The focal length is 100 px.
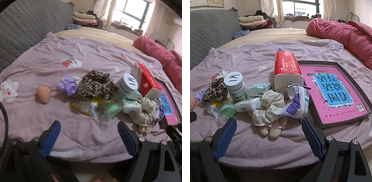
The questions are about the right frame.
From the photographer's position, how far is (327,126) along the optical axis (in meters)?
0.195

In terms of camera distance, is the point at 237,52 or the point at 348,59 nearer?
the point at 348,59

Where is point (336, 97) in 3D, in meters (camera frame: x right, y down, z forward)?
(0.189, 0.020, 0.289)

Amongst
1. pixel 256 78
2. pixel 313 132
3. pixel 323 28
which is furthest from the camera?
pixel 323 28

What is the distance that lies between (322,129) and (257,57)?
0.486 meters

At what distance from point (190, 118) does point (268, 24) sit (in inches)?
85.67

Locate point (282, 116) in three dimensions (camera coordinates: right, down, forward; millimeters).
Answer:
(3, 52, 194)

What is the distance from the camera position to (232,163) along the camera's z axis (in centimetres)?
17.9

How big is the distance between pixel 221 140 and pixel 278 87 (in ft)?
0.673

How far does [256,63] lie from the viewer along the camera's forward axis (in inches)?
18.89

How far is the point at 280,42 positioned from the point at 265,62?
1.026 feet

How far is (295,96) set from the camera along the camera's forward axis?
21.6 centimetres

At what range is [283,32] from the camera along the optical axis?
1.196 meters

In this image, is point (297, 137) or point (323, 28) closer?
point (297, 137)

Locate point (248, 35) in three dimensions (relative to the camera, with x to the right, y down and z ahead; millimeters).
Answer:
(-442, -794, 1172)

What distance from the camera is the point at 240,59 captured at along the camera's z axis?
1.745 feet

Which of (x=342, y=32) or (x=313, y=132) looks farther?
(x=342, y=32)

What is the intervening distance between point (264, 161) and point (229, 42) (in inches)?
50.48

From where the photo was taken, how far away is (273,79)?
0.371 meters

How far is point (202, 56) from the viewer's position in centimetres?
62.0

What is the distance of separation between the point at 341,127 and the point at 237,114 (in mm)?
283

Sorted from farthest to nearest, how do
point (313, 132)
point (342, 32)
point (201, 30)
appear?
point (342, 32), point (201, 30), point (313, 132)

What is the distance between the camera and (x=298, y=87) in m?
0.226
